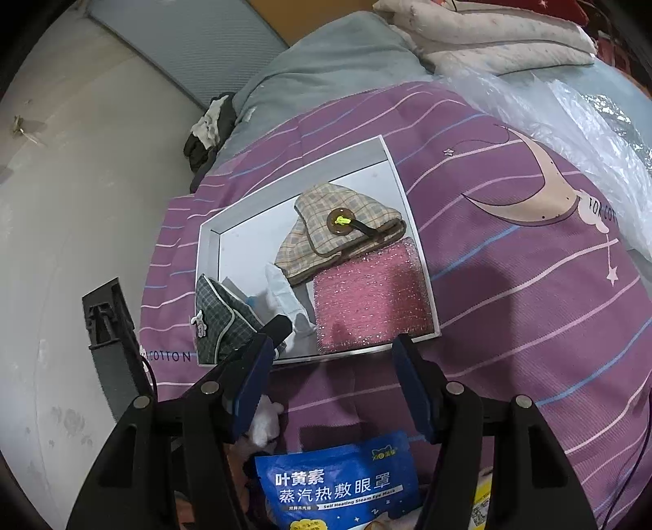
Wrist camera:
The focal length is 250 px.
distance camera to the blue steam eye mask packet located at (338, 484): 4 in.
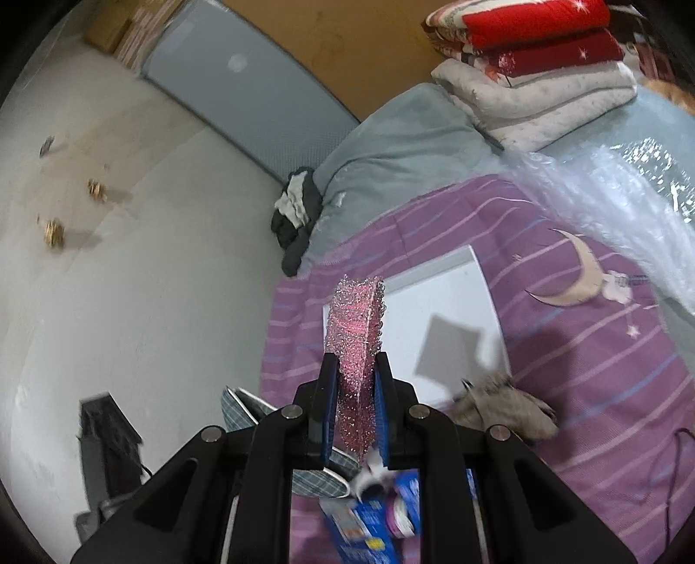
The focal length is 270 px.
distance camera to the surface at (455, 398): 11 in.
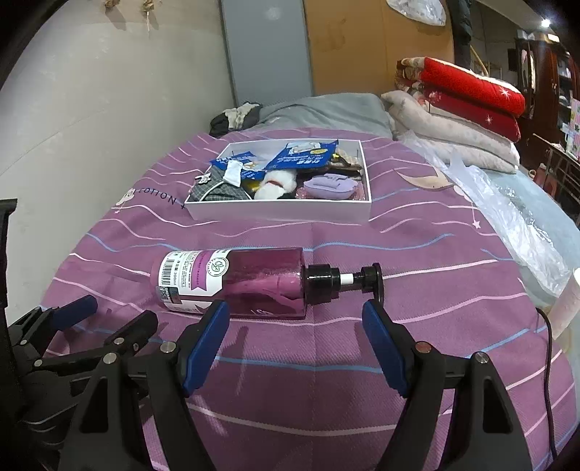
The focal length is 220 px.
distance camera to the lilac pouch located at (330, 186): 10 in.
